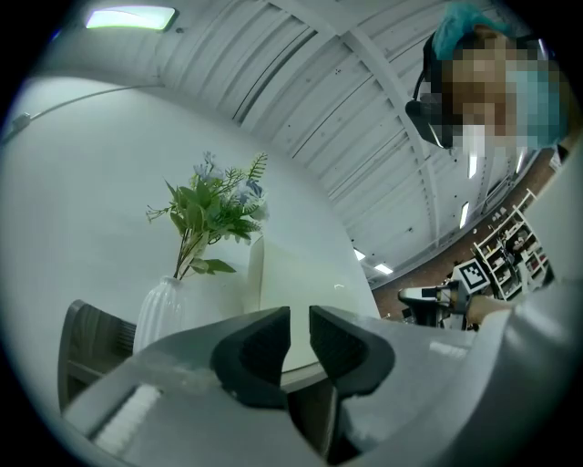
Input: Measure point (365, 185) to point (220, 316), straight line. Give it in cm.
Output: I get 212.4 cm.
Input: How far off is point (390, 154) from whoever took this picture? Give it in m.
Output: Roughly 1.424 m.
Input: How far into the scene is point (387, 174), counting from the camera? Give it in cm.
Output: 164.8 cm or so.
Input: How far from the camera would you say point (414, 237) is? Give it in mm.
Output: Close to 3040 mm.
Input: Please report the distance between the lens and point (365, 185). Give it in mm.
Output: Maybe 1771 mm.
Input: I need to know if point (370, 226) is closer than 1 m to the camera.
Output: no
